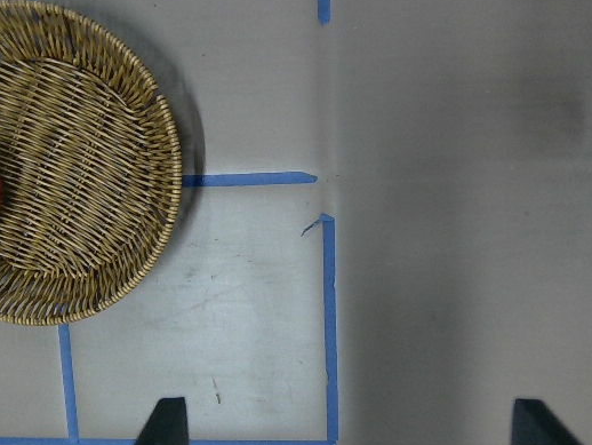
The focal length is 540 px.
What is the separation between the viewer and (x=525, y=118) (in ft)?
1.359

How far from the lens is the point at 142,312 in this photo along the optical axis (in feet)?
1.503

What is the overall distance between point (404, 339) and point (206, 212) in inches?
7.71

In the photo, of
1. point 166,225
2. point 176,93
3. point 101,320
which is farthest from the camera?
point 101,320

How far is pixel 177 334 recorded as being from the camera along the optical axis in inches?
18.03

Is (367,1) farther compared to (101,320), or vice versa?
(101,320)

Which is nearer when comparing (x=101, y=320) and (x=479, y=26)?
(x=479, y=26)

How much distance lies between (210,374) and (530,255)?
0.285 meters

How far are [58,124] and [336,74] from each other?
0.745ft

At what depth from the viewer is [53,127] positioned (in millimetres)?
436

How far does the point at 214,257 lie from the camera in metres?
0.448

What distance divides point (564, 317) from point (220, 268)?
0.939 ft

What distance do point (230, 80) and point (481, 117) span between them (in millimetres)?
199

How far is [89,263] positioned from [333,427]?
0.817ft

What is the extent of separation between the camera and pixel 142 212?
43.8 centimetres

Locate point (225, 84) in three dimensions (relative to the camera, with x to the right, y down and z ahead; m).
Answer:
(-0.056, -0.110, 0.429)

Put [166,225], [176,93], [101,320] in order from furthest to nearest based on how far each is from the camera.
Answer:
[101,320]
[176,93]
[166,225]

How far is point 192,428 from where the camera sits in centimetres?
46.6

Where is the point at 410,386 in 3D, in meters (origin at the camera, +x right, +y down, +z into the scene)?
(0.097, 0.139, 0.448)

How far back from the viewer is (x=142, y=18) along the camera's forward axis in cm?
42.7

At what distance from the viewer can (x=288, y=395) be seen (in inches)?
17.99

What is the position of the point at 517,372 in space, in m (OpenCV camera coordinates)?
(0.185, 0.125, 0.441)
